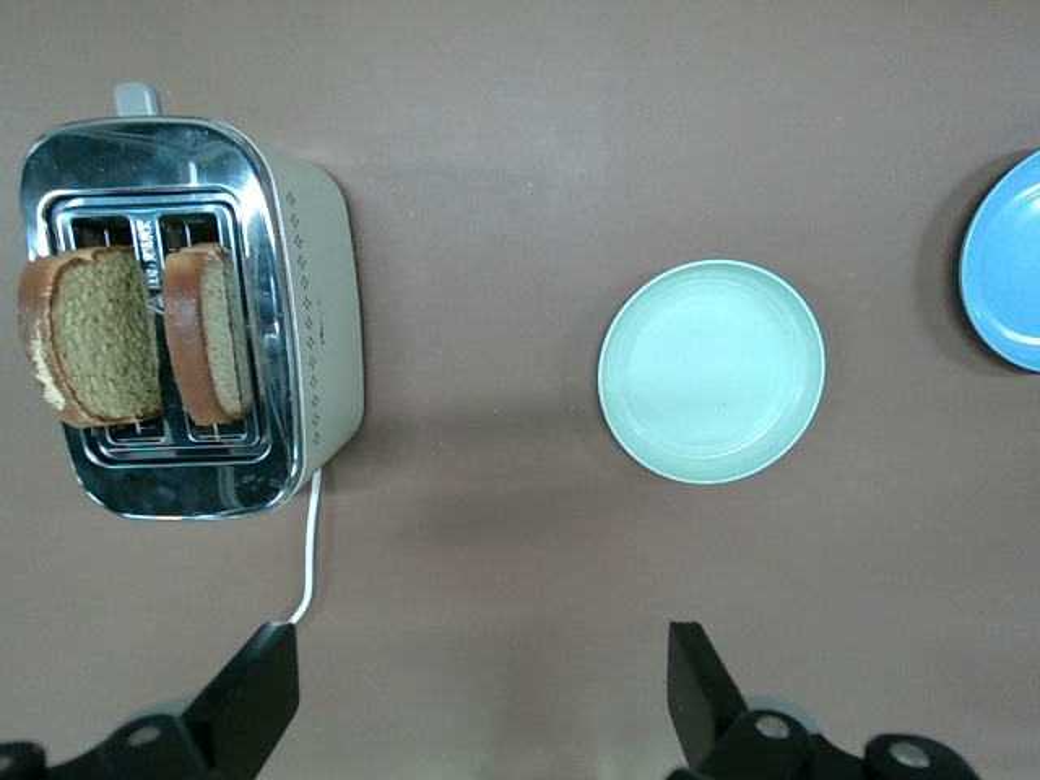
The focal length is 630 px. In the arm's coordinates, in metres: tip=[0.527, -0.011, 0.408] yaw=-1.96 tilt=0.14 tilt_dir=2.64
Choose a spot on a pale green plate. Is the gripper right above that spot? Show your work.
Pale green plate: at (712, 371)
Where the gripper would land: (520, 359)
Error right in the picture ≈ 0.173 m
Error up in the picture ≈ -0.013 m
Picture right, in the arm's axes = (cos(yaw), sin(yaw)) = (cos(-1.96), sin(-1.96)) = (-0.379, -0.925)
Picture up, in the arm's axes = (-sin(yaw), cos(yaw)) = (0.925, -0.379)
Move = error right × picture right + error up × picture up = 0.173 × (-0.379, -0.925) + (-0.013) × (0.925, -0.379) = (-0.078, -0.155) m
Goal = tip + move = (0.527, -0.011) + (-0.078, -0.155) = (0.449, -0.166) m
Length of the move = √((-0.078)² + (-0.155)²) = 0.174 m
Lined up (within 0.02 m)? 0.174 ≥ 0.02, so no
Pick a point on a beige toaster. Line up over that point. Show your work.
Beige toaster: at (316, 309)
Where the gripper would land: (520, 359)
Error right in the picture ≈ -0.137 m
Error up in the picture ≈ 0.060 m
Picture right, in the arm's axes = (cos(yaw), sin(yaw)) = (cos(-1.96), sin(-1.96)) = (-0.379, -0.925)
Picture up, in the arm's axes = (-sin(yaw), cos(yaw)) = (0.925, -0.379)
Move = error right × picture right + error up × picture up = -0.137 × (-0.379, -0.925) + 0.060 × (0.925, -0.379) = (0.107, 0.104) m
Goal = tip + move = (0.527, -0.011) + (0.107, 0.104) = (0.634, 0.093) m
Length of the move = √(0.107² + 0.104²) = 0.149 m
Already lined up (within 0.02 m)? 0.149 ≥ 0.02, so no
